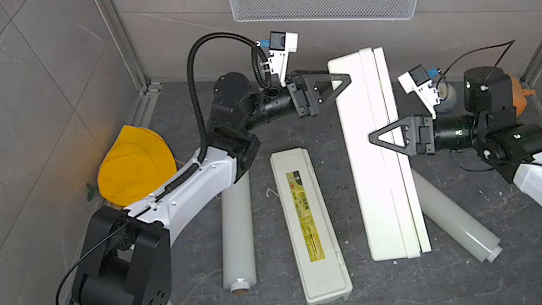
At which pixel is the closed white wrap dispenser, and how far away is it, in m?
(323, 272), 0.792 m
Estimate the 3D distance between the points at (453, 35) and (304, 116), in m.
0.696
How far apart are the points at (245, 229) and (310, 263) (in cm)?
17.4
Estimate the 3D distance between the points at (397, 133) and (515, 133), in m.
0.167
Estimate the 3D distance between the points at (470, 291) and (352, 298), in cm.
24.7
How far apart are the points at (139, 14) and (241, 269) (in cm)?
71.7
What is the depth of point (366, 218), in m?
0.658
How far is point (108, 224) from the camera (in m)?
0.462
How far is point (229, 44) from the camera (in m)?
0.675
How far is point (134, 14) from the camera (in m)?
1.092
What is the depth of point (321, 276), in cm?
78.9
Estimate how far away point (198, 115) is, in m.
0.636
